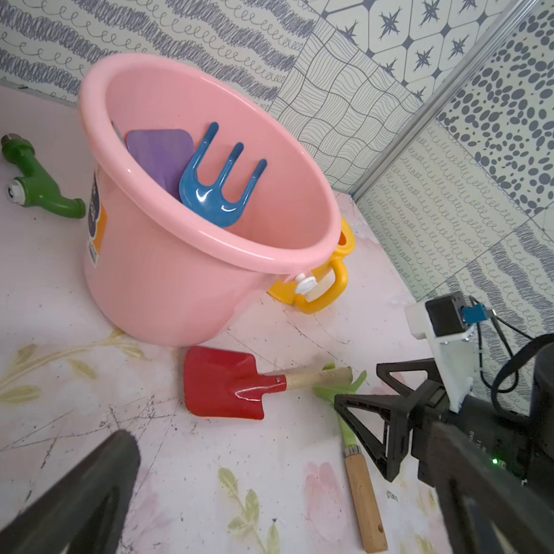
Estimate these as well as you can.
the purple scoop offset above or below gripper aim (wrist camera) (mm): up: 48
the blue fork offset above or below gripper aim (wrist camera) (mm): up: 4
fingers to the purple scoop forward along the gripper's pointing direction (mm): 259
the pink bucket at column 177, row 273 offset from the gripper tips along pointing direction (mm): 130
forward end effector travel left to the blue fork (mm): 257
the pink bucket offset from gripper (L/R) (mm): left: 75
